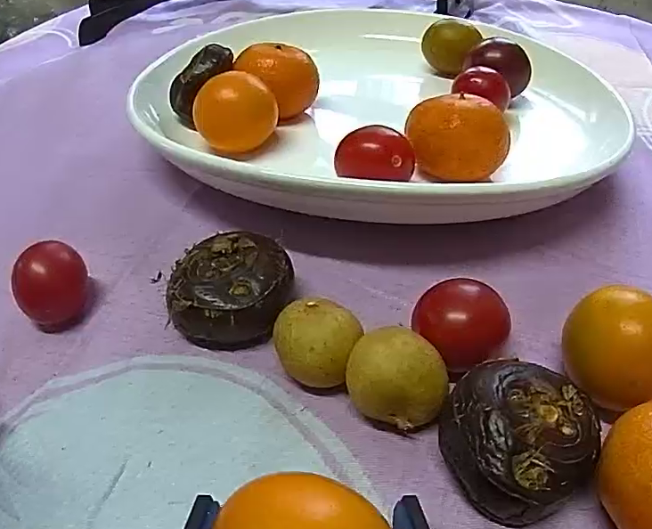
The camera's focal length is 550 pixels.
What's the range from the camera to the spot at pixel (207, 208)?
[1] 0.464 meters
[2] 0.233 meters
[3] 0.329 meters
[2] 0.233 meters
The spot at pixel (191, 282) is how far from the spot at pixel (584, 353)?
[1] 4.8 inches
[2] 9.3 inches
[1] 4.8 inches
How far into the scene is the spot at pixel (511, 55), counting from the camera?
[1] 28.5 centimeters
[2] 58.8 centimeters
[1] 28.5 centimeters
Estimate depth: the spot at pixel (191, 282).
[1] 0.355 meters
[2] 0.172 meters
[2] 0.172 meters
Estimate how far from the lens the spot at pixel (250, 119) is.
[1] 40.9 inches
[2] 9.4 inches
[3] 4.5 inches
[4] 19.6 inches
[2] 9.4 inches
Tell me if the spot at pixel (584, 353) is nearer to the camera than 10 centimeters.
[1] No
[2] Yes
[1] No
